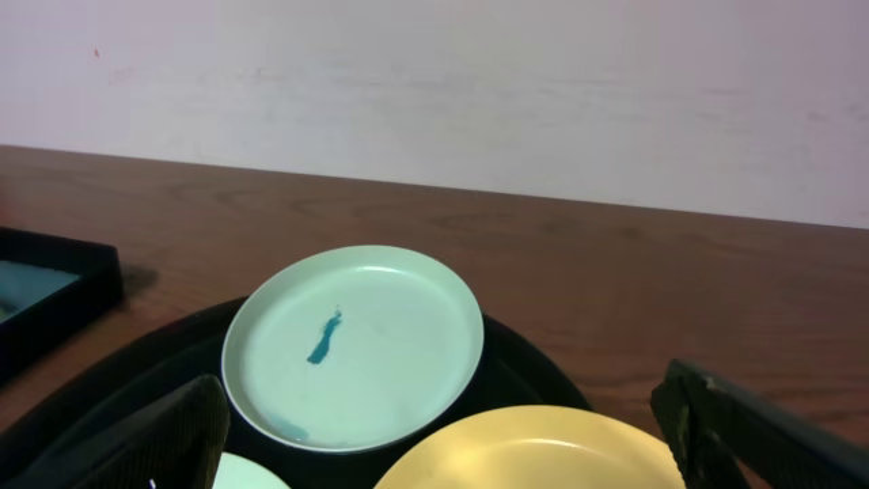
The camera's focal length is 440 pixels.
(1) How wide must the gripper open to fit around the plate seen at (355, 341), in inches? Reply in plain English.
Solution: 7.2 inches
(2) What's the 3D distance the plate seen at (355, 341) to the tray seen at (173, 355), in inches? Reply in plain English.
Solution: It's about 5.5 inches.
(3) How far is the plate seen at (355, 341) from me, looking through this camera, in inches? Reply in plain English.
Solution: Approximately 13.2 inches.
